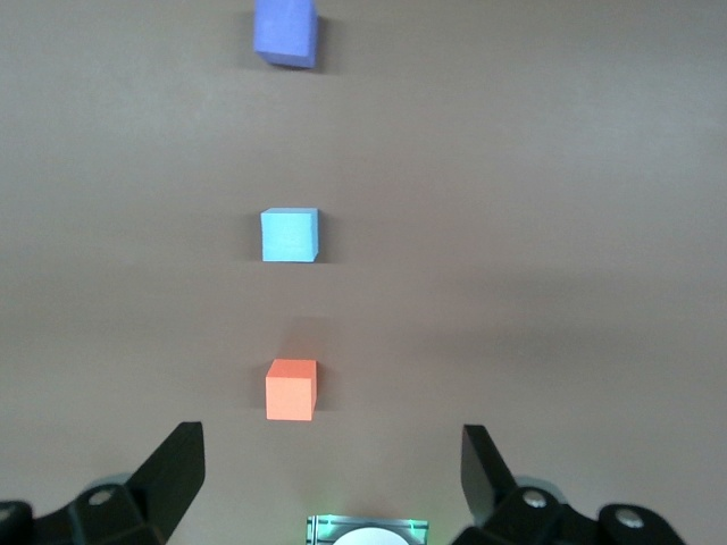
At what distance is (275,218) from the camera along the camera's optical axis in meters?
0.521

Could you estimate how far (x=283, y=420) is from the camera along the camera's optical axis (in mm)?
654

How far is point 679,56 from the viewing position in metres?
0.534

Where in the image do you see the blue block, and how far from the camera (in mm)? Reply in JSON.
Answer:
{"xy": [289, 234], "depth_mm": 524}

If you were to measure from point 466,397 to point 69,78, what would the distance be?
0.672m

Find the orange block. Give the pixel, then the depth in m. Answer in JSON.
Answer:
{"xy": [291, 390], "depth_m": 0.581}

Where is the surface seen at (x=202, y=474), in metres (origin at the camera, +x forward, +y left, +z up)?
(0.155, 0.058, -0.071)

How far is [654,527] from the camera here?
92 millimetres

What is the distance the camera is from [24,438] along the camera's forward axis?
656 millimetres

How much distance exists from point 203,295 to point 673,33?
681mm

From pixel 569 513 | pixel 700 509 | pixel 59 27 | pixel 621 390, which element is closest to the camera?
pixel 569 513

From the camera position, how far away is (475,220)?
581 mm

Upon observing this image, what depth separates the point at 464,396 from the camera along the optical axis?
0.645 m

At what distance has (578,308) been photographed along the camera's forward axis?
2.006 feet

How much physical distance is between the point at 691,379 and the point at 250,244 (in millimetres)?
663

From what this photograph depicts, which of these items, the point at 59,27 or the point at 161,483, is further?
the point at 59,27

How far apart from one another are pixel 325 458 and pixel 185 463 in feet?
1.900

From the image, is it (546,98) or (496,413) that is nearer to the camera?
(546,98)

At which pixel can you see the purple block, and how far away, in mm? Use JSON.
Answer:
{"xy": [284, 33], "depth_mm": 473}

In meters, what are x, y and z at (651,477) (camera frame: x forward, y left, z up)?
(0.681, -0.446, -0.318)
